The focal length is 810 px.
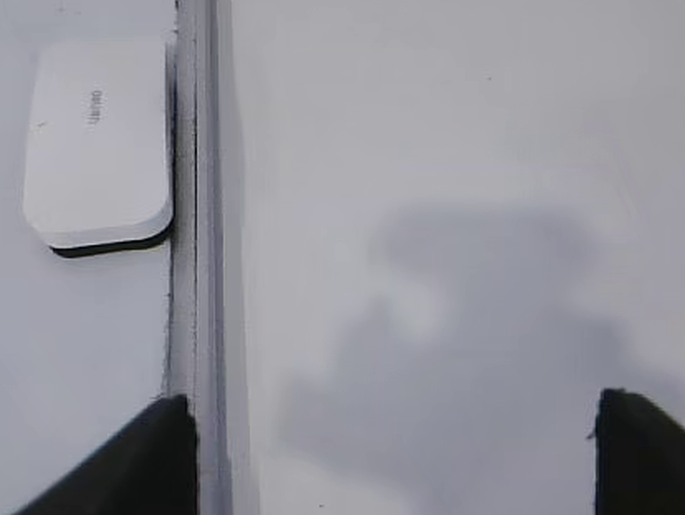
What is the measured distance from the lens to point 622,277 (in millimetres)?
377

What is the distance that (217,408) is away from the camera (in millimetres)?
349

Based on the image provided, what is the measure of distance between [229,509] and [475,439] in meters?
0.103

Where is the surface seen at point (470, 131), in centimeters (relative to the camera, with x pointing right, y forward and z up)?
(6.9, 43.7, 6.8)

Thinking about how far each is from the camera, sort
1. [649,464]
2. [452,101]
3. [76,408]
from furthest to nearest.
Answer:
[452,101]
[76,408]
[649,464]

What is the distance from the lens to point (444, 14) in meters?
0.496

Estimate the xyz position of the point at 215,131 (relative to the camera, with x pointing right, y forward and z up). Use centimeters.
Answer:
(-6.7, 44.3, 6.7)

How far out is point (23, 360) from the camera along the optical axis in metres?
0.358

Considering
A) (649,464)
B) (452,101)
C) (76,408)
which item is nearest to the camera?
(649,464)

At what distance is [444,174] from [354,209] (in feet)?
0.169

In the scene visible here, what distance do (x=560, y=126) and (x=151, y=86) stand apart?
0.700ft

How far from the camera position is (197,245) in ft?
1.266

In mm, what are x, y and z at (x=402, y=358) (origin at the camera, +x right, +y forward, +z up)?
(27, 357, -45)

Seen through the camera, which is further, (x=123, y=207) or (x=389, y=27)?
(x=389, y=27)

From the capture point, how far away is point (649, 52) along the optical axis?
1.537 feet

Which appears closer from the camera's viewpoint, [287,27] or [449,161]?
[449,161]

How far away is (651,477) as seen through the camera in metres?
0.096

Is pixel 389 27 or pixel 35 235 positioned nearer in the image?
pixel 35 235

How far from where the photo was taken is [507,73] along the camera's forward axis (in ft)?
1.519

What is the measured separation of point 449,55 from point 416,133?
2.60 inches

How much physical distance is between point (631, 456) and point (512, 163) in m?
0.333

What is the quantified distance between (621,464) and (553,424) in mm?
239

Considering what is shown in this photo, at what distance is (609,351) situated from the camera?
353 mm
